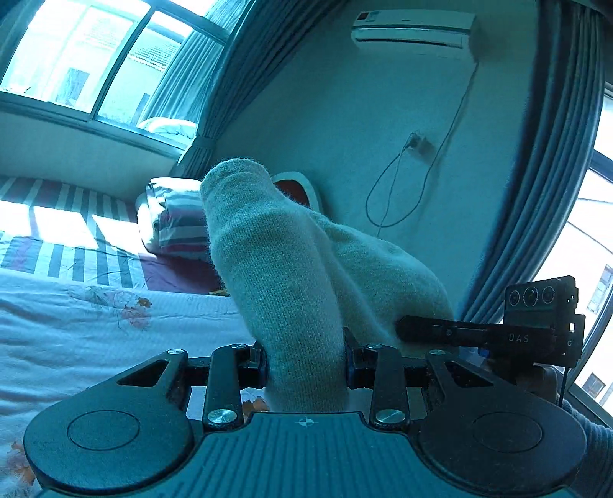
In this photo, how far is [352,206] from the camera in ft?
4.632

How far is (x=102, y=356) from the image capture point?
1.119 ft

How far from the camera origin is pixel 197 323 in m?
0.558

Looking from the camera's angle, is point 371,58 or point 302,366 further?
point 371,58

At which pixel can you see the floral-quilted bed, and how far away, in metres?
(77, 326), 0.353 metres

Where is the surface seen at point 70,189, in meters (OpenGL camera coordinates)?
(-1.467, 0.464, -1.292)

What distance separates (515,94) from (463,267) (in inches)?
35.11

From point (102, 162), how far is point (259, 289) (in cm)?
194.7

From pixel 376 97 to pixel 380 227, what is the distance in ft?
2.514

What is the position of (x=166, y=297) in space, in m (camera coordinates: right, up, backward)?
(-0.306, -0.074, -0.578)

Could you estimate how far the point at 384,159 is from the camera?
1.316 m

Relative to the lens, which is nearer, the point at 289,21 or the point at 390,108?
the point at 390,108

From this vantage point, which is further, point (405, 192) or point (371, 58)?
point (371, 58)

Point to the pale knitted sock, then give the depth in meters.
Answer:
(283, 276), 0.128 meters

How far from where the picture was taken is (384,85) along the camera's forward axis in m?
1.337

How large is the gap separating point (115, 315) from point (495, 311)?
106.6 cm

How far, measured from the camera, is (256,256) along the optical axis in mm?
132

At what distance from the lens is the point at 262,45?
157.1cm

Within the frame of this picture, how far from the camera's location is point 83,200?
1305 mm

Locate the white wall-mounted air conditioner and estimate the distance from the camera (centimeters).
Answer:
(412, 30), 106.9 centimeters
